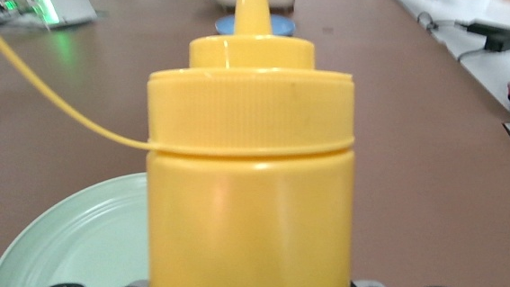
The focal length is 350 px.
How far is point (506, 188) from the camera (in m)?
0.416
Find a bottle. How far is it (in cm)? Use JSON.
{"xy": [250, 174], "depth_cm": 7.9}
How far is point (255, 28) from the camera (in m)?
0.100
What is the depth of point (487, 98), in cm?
62.2
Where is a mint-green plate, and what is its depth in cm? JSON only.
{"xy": [88, 242], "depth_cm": 32.1}
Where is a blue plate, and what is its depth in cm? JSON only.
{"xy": [282, 26], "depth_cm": 87.1}
